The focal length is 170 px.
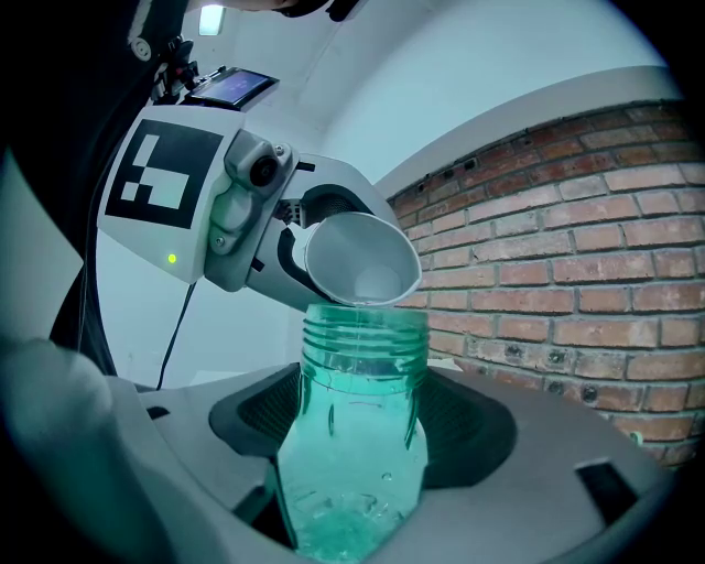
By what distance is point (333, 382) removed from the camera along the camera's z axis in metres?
0.062

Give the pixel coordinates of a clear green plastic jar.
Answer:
[354,441]

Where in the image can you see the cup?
(362,260)

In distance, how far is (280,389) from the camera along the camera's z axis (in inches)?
2.45

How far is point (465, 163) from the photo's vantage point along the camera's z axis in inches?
14.98

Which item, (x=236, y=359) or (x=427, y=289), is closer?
(x=427, y=289)

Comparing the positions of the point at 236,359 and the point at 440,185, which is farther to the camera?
the point at 236,359

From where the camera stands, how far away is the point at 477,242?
0.353 m

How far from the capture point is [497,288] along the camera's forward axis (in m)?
0.303

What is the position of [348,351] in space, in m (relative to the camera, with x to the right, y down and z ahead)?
(-0.003, 0.026, 0.061)

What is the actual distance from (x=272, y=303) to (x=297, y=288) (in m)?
1.293

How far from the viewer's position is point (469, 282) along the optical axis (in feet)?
1.185

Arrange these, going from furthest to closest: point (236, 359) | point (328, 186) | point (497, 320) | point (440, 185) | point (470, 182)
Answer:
point (236, 359) > point (440, 185) > point (470, 182) > point (497, 320) > point (328, 186)

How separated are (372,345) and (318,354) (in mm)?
24

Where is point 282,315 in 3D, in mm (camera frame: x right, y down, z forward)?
(-584, 258, 1245)

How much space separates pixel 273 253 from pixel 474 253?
1.434ft

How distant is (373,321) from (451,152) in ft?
1.739

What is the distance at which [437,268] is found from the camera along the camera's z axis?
0.444m

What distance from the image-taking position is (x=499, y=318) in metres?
0.290
